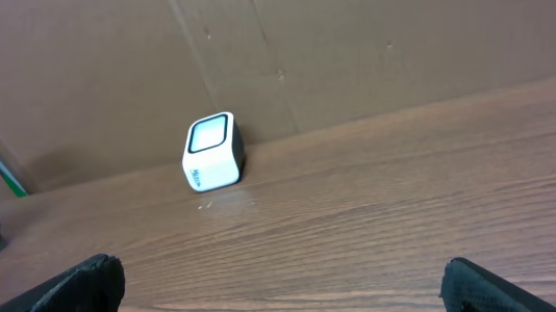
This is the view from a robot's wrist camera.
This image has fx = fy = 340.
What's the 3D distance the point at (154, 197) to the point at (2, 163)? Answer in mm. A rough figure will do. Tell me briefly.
roughly 571 millimeters
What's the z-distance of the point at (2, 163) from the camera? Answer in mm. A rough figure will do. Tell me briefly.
894 millimeters from the camera.
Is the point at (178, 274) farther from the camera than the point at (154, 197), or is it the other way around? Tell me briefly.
Probably the point at (154, 197).
